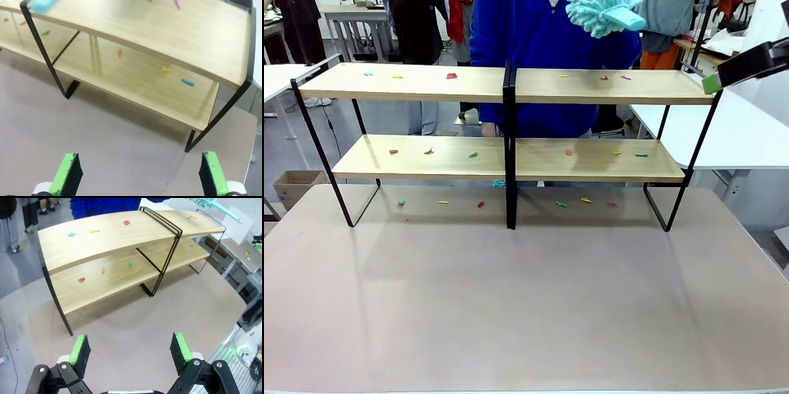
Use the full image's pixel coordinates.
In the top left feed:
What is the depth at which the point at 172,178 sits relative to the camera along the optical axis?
53.6cm

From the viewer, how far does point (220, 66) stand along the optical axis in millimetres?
288

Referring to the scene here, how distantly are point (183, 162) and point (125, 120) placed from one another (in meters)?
0.21

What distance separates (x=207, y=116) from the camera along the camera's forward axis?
44.6 cm

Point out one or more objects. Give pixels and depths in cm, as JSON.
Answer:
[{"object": "shelves", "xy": [177, 28], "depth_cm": 32.3}]

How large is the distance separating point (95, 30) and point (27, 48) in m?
0.33

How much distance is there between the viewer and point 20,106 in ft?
2.08

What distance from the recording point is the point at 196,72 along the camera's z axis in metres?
0.29

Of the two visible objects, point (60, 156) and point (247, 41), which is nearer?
point (247, 41)

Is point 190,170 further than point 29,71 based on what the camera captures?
No

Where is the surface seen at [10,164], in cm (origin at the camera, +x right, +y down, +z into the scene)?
(-36.0, 19.9, 53.9)

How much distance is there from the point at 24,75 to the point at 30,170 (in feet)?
1.12

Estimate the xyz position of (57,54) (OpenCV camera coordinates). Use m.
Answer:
(-0.194, -0.118, 0.530)

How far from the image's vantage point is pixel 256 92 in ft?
5.32

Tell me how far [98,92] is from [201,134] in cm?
35.3

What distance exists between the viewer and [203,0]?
0.37m

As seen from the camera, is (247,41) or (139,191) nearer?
(247,41)

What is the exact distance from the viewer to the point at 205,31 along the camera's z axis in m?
0.32
